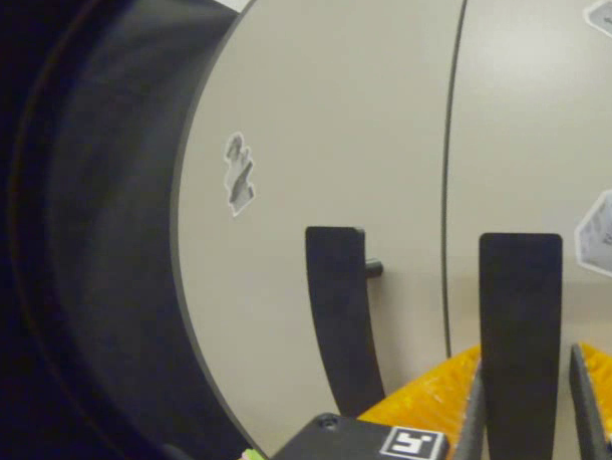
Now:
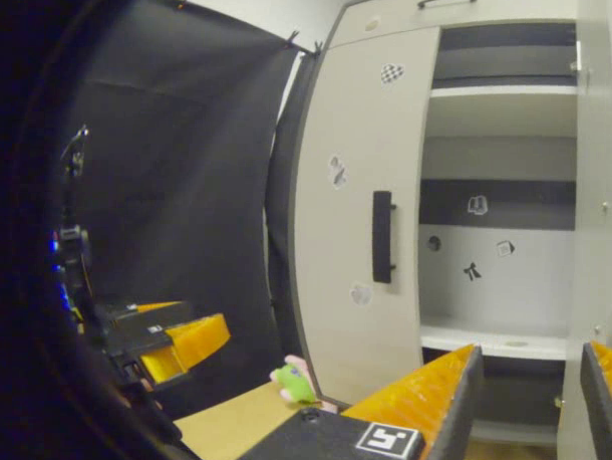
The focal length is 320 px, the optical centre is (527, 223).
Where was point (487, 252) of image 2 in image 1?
hidden
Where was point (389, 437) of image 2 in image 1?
on the gripper
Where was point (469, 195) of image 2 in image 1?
hidden
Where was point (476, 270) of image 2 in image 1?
hidden
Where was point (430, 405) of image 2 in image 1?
on the gripper
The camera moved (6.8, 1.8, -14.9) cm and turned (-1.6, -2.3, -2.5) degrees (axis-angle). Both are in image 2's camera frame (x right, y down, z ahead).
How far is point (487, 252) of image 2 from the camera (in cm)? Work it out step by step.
Match in image 1: hidden, so can't triangulate
Depth by eye ≈ 41.3 cm
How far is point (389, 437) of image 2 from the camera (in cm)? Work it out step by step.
Match in image 1: it moves with the camera, so can't triangulate
Depth by eye ≈ 5.9 cm
